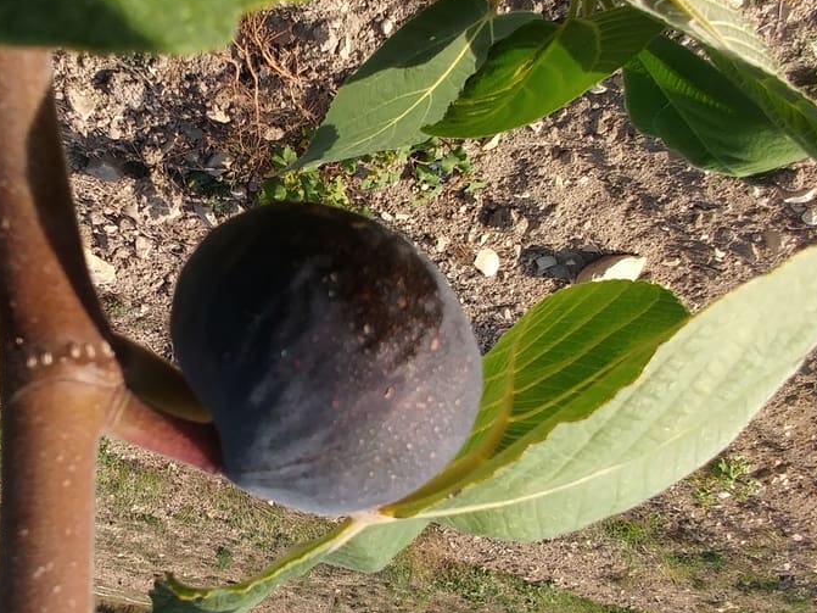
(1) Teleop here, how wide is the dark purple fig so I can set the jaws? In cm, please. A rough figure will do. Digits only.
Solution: 5
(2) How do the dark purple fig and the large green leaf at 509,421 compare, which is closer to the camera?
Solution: dark purple fig
